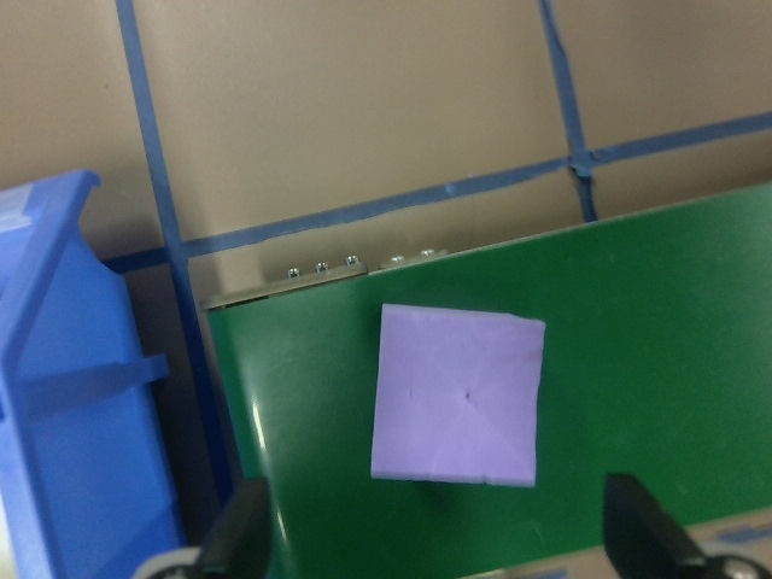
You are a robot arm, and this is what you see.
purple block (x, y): column 457, row 393
